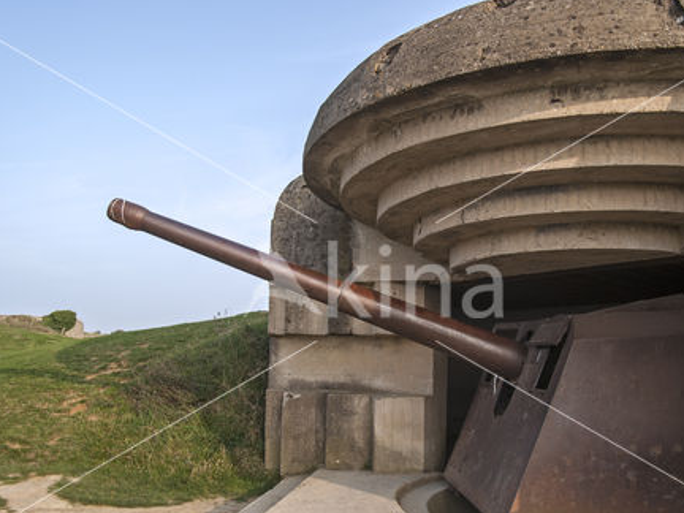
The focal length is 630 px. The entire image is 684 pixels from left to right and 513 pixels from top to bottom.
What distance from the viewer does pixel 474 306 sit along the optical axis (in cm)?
592

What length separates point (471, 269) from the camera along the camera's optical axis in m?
4.04

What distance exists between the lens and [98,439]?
564cm

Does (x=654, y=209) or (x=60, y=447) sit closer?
(x=654, y=209)

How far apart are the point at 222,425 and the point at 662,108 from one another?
4.40 m

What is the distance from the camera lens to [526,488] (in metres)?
2.79

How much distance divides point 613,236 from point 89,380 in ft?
18.5

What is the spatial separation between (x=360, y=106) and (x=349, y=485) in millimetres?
2433

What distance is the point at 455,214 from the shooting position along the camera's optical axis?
363 centimetres

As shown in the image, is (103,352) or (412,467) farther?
(103,352)

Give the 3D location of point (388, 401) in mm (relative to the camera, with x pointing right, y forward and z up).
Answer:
(359, 4756, -1105)

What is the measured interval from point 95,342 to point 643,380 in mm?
7855

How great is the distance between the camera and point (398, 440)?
4.66 m

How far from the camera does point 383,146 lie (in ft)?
11.3

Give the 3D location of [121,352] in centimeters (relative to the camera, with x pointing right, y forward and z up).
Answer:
(-274, 798, -120)

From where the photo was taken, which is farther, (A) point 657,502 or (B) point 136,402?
(B) point 136,402

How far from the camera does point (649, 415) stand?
289 cm

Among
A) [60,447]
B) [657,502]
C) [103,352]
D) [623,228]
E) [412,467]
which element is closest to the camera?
[657,502]

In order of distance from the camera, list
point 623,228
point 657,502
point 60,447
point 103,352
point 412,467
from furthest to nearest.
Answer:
point 103,352 → point 60,447 → point 412,467 → point 623,228 → point 657,502

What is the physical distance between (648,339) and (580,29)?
1.51 meters

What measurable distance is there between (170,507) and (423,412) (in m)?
1.92

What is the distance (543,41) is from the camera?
8.88 ft

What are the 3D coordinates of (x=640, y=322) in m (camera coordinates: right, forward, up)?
(1.52, 3.12, -0.33)
